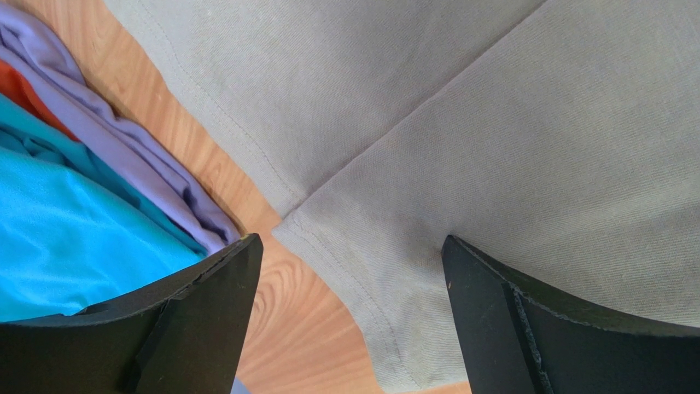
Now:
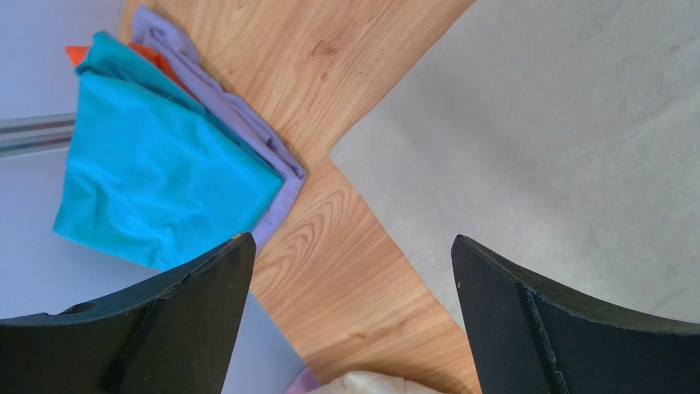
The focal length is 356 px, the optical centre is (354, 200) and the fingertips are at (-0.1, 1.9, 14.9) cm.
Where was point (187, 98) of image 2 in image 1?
[55, 139]
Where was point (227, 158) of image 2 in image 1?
[123, 227]
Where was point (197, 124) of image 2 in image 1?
[68, 182]
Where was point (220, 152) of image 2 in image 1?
[111, 219]
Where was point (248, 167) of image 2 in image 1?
[151, 241]
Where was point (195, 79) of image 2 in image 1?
[68, 105]
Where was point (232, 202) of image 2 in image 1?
[145, 279]
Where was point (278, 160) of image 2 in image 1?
[196, 224]
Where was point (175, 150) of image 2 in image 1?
[48, 216]
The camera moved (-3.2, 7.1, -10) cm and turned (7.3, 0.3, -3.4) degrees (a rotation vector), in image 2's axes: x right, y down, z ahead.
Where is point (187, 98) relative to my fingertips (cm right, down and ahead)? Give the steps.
Same point in image 1: (55, 139)
Lens distortion: small
Corrected for the turn = (55, 139) rotated by (-7.3, -0.3, 3.4) degrees = (60, 167)
Shift in x = 60 - 187 = -127 px
Pixels from centre = 60 - 354 = -294 px
Depth = (focal length * move right - pixels from centre * move ahead) / shift = (356 * (-3.2) - (-294) * (-10)) / (-127) = (-1139.2 - 2940) / (-127) = -4079.2 / (-127) = 32.1 cm
Right of the camera ~ -15.2 cm
Down from the camera ~ -9.3 cm
From the fingertips = (right, down, depth) - fingertips = (-15.2, -9.3, 32.1) - (-0.1, 1.9, 14.9) = (-15.1, -11.2, 17.2) cm
Between the fingers? no
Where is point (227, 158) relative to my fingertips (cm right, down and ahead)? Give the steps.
Same point in image 1: (123, 227)
Lens distortion: small
Corrected for the turn = (123, 227) rotated by (-7.3, -0.3, 3.4) degrees = (114, 259)
Shift in x = 114 - 227 = -113 px
Pixels from centre = 114 - 354 = -240 px
Depth = (focal length * move right - pixels from centre * move ahead) / shift = (356 * (-3.2) - (-240) * (-10)) / (-113) = (-1139.2 - 2400) / (-113) = -3539.2 / (-113) = 31.3 cm
Right of the camera = (x - centre x) * depth / focal length = (227 - 354) * 31.3 / 356 = -11.2 cm
Down from the camera = (y - centre y) * depth / focal length = (158 - 200) * 31.3 / 356 = -3.7 cm
From the fingertips = (right, down, depth) - fingertips = (-11.2, -3.7, 31.3) - (-0.1, 1.9, 14.9) = (-11.1, -5.6, 16.4) cm
Between the fingers? no
